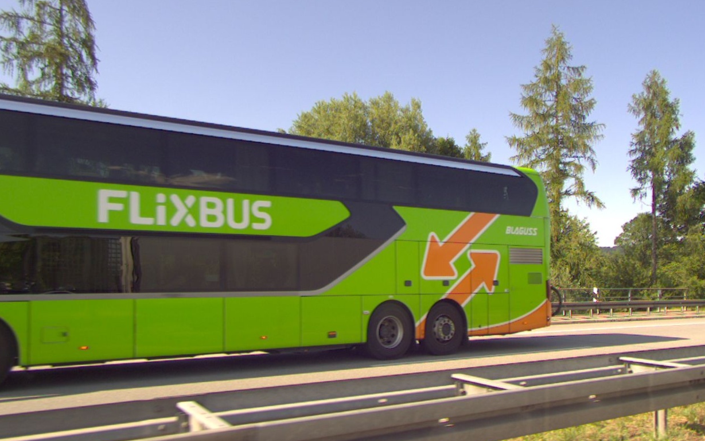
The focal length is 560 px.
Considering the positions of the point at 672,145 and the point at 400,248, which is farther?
the point at 672,145

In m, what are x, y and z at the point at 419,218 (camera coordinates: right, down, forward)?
(1.33, -0.02, 11.28)

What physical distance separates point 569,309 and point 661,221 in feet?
81.7

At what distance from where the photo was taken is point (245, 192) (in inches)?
371

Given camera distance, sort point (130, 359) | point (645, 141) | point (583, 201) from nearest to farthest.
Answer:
point (130, 359) → point (583, 201) → point (645, 141)

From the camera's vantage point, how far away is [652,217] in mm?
34945

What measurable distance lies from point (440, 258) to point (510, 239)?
6.71 ft

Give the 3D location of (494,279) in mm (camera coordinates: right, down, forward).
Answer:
(3063, 1239, 12160)

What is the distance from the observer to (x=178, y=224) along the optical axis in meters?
8.80

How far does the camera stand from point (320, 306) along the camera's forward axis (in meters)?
9.96

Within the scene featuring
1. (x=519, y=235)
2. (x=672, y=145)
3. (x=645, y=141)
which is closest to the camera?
(x=519, y=235)

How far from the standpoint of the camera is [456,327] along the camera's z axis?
11.6 metres

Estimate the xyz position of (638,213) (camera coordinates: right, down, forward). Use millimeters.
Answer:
(17734, -409, 35268)

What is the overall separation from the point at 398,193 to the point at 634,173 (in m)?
29.1

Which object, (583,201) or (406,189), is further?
(583,201)

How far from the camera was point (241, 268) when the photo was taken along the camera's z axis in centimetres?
929

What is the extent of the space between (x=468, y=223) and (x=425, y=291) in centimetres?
182

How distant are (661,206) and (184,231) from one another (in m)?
32.6

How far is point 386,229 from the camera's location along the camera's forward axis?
1083 centimetres

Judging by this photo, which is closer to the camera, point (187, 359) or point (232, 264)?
point (232, 264)

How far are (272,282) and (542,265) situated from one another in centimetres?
669

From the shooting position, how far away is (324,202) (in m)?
10.2

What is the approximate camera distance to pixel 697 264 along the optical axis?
1218 inches
